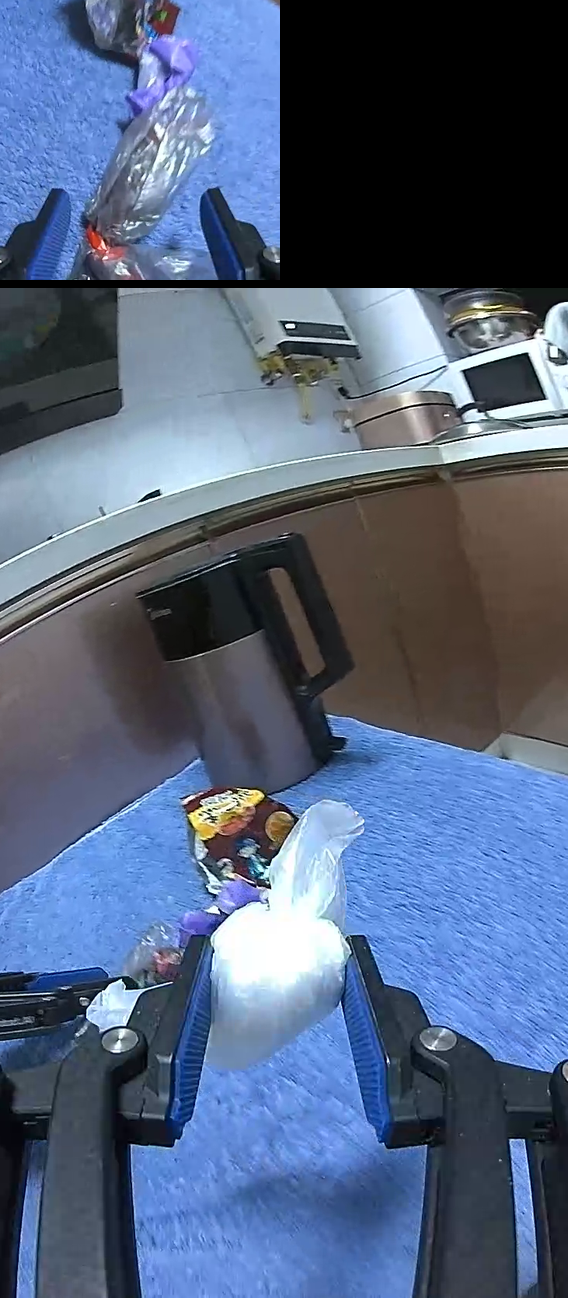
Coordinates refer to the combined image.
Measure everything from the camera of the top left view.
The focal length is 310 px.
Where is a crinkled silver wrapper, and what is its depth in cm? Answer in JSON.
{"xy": [155, 158], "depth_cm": 12.6}
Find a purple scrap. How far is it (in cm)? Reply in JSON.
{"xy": [171, 67], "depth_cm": 17.9}
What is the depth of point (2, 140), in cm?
14.8
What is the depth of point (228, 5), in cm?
32.3
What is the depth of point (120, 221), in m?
0.119
